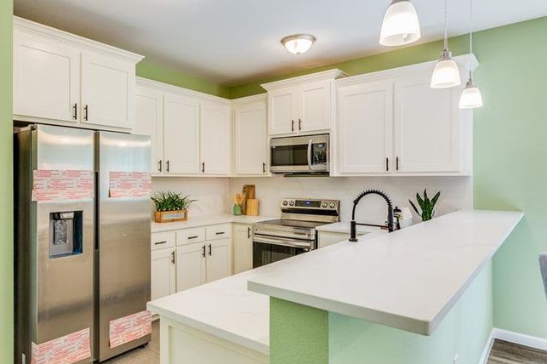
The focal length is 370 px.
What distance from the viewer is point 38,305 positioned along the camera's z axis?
2.16m

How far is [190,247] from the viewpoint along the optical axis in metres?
3.64

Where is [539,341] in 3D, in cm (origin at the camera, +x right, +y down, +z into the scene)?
(207, 125, 315)

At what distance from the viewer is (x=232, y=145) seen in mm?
4521

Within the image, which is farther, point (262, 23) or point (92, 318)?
point (262, 23)

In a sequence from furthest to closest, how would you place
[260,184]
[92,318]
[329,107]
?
[260,184] → [329,107] → [92,318]

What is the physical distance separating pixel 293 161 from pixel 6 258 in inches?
104

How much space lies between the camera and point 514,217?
2801 millimetres

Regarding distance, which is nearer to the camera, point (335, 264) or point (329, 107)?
point (335, 264)

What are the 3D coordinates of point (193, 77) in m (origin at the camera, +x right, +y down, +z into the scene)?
(-1.00, -1.30, 4.48)

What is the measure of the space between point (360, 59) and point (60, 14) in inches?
110

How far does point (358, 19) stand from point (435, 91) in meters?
0.90

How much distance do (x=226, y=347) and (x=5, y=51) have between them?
220 centimetres

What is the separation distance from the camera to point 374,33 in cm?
327

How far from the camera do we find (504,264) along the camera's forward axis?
3295 millimetres

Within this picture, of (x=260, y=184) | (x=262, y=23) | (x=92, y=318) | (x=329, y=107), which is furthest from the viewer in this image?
(x=260, y=184)

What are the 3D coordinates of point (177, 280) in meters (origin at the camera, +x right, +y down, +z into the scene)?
(-0.94, 0.95, 3.50)

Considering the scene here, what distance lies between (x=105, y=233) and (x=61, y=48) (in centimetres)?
137

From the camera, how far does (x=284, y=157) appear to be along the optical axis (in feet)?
13.0

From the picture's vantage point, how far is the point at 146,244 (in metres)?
2.85

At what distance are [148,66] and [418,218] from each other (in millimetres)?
3176

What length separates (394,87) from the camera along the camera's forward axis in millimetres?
3411

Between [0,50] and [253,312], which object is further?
[0,50]
